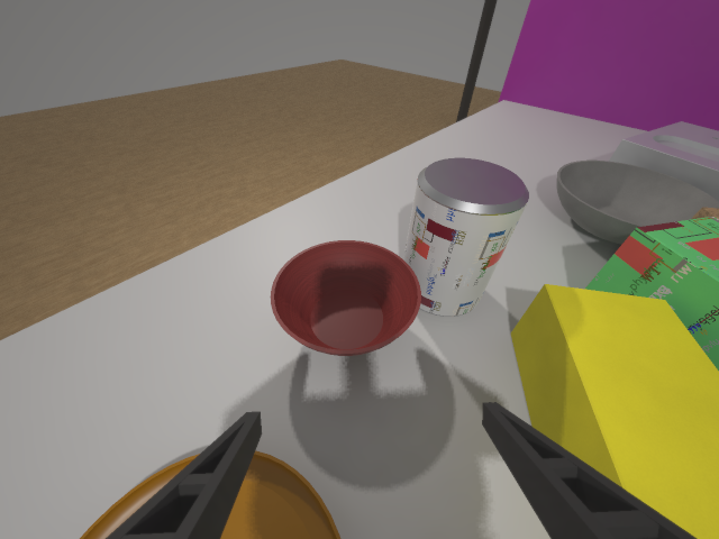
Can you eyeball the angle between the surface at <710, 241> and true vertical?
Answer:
roughly 90°
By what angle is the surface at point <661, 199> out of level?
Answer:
roughly 53°
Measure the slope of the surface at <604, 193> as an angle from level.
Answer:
roughly 41°
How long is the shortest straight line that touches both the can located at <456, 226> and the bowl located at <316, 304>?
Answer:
roughly 0.4 cm
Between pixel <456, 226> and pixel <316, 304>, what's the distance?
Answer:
roughly 12.9 cm
